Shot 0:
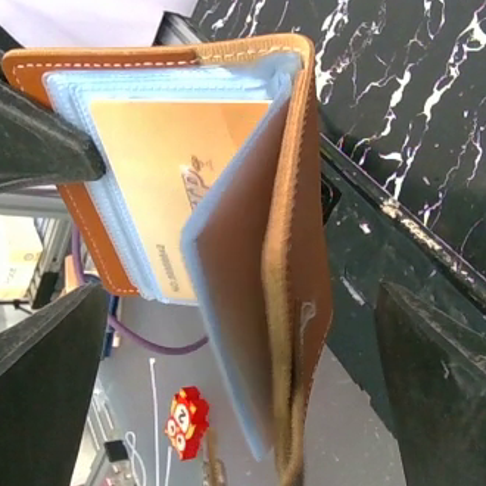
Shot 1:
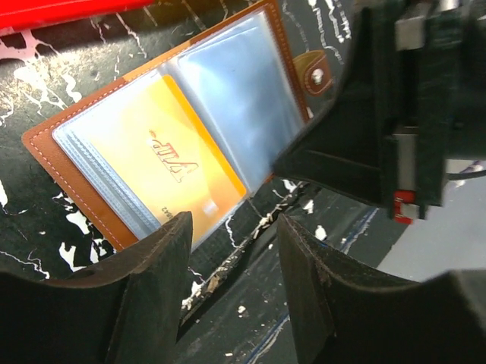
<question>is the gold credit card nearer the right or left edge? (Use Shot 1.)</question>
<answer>left</answer>
